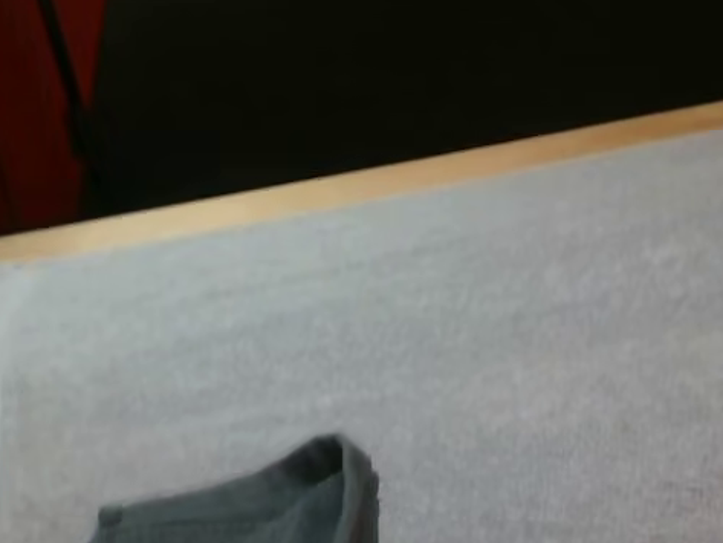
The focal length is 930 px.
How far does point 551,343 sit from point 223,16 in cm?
72.9

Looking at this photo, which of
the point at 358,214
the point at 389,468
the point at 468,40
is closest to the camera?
the point at 389,468

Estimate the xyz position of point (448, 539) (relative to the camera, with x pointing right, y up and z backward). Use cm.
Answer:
(4.8, -14.7, -50.8)

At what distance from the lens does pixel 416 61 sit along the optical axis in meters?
1.153

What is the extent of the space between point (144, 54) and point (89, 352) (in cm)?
63.8

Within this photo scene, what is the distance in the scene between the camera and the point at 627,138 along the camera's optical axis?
791 mm

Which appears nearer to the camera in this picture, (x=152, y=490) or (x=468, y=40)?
(x=152, y=490)

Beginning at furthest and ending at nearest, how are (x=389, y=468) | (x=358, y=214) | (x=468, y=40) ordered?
1. (x=468, y=40)
2. (x=358, y=214)
3. (x=389, y=468)

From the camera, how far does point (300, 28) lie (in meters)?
1.166

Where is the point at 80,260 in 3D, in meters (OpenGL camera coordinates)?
(-0.230, 0.009, -0.761)

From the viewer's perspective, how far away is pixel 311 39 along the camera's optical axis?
1.168 meters

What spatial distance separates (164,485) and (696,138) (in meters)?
0.505

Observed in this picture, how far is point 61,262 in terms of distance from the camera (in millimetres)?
763

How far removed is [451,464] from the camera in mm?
548

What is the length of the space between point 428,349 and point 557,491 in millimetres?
140

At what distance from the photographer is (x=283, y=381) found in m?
0.621

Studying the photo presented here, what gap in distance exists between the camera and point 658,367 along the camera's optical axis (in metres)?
0.586

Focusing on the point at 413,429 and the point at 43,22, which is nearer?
the point at 413,429

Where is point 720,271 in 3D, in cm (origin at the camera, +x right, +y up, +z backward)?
(24.5, 0.0, -64.8)

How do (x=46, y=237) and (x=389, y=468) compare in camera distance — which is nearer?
(x=389, y=468)

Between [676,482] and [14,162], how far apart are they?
3.508ft

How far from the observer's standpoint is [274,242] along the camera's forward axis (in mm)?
744

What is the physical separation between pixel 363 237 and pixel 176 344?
17.1 centimetres
